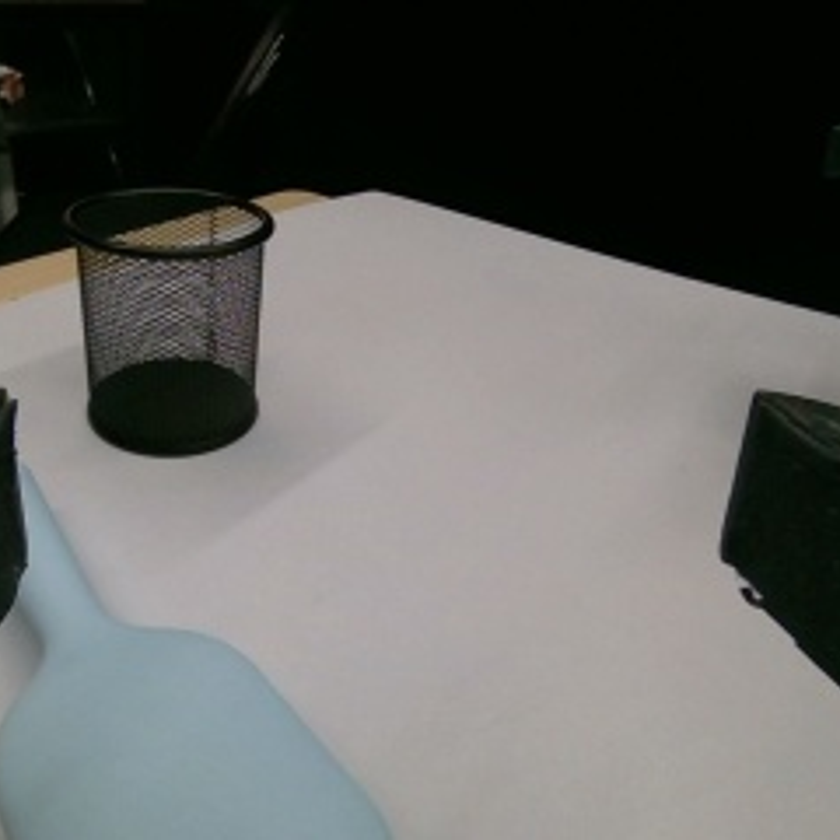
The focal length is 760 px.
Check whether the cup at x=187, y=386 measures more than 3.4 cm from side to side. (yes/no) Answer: yes
